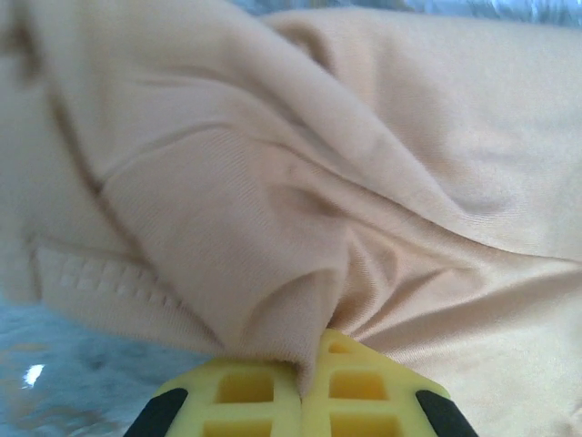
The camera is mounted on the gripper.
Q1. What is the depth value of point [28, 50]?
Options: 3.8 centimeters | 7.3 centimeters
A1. 7.3 centimeters

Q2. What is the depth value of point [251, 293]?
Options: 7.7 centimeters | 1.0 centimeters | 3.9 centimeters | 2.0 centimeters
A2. 7.7 centimeters

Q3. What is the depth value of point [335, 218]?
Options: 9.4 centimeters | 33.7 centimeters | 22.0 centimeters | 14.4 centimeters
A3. 9.4 centimeters

